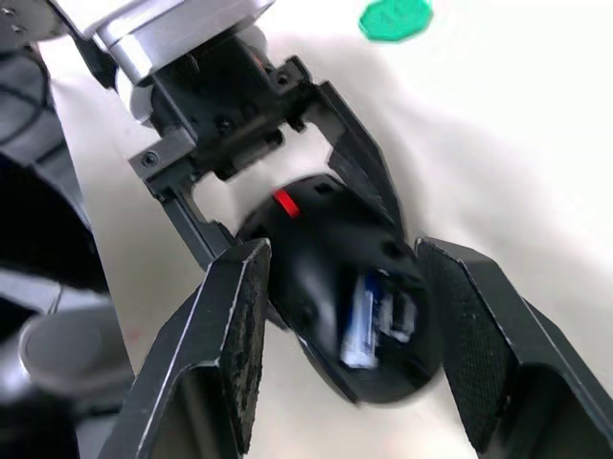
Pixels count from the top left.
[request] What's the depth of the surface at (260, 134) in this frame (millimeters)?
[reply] 159 millimeters
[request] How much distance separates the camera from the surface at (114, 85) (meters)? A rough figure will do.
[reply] 0.16 meters
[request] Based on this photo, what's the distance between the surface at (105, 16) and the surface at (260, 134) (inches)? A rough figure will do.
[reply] 3 inches
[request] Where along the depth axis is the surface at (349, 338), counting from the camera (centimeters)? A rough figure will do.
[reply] 14 centimeters
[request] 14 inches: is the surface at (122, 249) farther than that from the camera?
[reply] nope
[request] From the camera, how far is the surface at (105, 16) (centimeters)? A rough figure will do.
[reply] 9 centimeters
